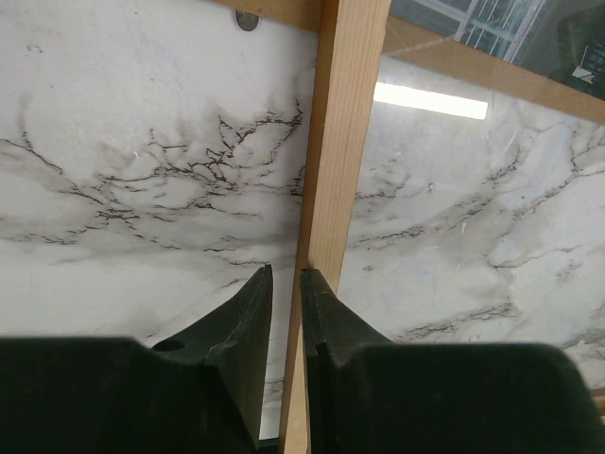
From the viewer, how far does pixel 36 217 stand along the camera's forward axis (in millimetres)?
141

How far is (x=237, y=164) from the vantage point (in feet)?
0.47

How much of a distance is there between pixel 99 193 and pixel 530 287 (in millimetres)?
231

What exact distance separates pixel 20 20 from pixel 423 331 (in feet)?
0.75

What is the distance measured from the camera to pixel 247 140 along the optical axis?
0.459 feet

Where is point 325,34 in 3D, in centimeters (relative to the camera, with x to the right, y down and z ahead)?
(0.7, -6.4, 11.9)

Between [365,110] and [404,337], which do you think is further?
[404,337]

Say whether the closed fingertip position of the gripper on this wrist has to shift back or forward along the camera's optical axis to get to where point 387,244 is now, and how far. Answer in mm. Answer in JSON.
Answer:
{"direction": "forward", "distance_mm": 31}

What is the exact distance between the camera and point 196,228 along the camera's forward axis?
0.16m

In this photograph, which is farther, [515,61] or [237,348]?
[515,61]

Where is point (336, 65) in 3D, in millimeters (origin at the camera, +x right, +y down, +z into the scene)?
(10, -52, 115)

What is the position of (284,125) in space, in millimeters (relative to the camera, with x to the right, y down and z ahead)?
(-8, -40, 139)

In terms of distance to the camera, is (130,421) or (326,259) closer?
(130,421)

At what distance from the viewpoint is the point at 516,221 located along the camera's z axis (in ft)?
0.61

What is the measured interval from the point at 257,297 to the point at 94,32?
96 mm

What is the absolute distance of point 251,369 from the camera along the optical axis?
7.7 centimetres

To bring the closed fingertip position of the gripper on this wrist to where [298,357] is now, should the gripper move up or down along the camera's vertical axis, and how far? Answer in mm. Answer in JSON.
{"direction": "down", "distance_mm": 43}

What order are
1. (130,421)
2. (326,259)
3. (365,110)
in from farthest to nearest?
(326,259)
(365,110)
(130,421)

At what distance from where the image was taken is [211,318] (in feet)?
0.30

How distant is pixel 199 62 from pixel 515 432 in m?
0.13

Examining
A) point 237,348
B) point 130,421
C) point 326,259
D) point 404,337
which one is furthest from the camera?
point 404,337

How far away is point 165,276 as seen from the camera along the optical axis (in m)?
0.17

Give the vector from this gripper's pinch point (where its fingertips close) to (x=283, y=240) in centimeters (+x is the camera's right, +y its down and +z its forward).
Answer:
(-0.4, -1.5, 1.9)

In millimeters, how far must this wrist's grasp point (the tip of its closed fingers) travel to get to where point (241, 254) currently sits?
30

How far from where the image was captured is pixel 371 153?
0.15 meters

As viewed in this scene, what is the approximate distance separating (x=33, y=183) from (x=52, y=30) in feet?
0.18

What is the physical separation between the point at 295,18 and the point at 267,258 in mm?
98
